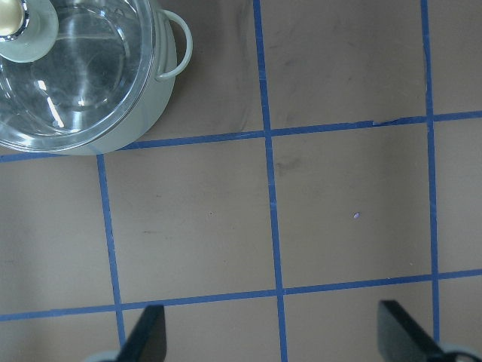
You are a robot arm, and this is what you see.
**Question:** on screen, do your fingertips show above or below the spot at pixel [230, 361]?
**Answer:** above

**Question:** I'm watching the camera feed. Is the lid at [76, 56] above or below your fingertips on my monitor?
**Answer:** above

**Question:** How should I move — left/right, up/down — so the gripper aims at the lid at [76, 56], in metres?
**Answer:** left by 0.219 m, up by 0.186 m

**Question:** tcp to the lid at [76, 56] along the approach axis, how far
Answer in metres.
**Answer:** 0.289 m

